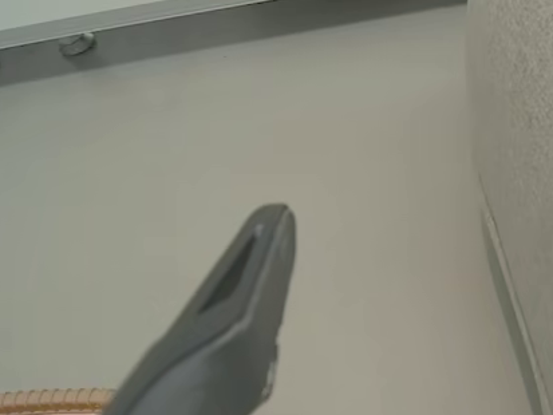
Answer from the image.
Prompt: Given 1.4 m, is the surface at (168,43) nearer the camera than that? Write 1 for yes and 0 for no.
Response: 1

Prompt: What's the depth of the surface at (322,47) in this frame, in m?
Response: 0.683 m

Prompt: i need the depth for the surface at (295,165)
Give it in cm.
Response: 60.0 cm

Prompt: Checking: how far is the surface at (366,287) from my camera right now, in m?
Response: 0.510 m

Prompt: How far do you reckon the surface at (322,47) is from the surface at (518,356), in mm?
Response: 385 mm

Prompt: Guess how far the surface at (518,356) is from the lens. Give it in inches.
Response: 17.3 in

